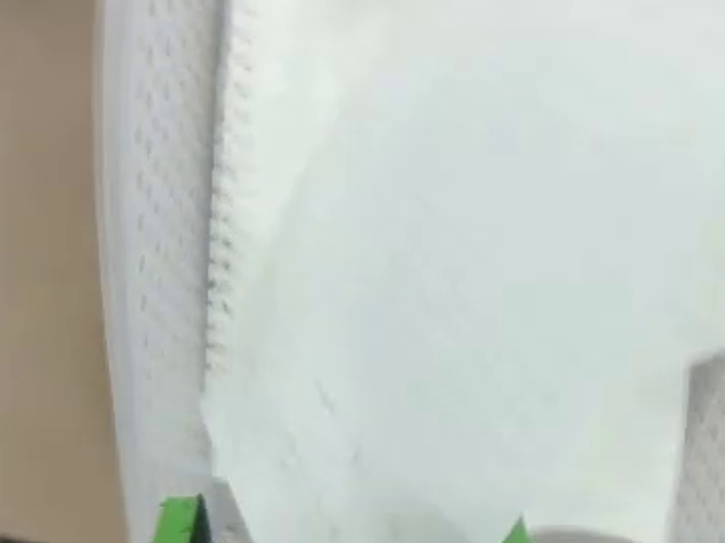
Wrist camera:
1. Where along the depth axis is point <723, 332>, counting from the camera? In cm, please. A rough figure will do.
23 cm
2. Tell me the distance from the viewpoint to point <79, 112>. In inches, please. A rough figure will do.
9 in
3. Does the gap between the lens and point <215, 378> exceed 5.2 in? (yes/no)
yes
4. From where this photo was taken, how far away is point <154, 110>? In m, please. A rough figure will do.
0.18 m
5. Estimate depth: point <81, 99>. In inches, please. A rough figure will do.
9 in
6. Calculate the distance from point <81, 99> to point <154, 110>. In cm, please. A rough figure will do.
7 cm
